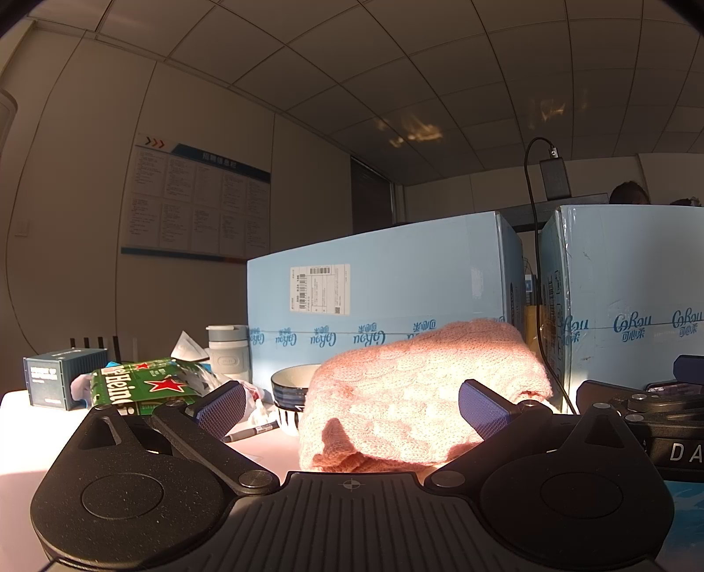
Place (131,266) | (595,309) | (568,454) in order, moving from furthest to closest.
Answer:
(131,266)
(595,309)
(568,454)

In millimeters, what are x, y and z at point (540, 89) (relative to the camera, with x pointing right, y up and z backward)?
(1572, 1795, -1987)

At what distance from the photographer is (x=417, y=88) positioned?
2.230 metres

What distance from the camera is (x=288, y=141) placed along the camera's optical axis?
2650 mm

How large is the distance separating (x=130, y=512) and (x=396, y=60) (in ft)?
8.513

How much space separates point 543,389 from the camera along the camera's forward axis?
21.2 centimetres

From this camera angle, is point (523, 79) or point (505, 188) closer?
point (523, 79)

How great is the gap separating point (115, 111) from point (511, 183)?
13.557 ft

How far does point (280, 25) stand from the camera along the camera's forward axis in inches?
57.94

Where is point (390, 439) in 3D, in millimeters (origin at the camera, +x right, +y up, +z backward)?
(27, -100, -224)

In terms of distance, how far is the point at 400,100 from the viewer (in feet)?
7.918

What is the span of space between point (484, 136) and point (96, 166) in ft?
11.198

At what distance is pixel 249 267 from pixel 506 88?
2696mm

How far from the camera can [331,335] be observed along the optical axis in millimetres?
493

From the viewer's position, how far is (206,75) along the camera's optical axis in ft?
6.048

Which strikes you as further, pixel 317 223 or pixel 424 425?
pixel 317 223

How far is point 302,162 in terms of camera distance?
9.222 ft

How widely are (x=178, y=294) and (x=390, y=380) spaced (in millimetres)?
1899

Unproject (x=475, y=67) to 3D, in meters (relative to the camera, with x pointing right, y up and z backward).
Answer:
(0.919, 1.775, -1.876)

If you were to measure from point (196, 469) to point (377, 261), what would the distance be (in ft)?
1.290

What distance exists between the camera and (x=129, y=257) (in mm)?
1545

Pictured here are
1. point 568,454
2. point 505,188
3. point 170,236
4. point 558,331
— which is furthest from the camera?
point 505,188

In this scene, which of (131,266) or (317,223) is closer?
(131,266)
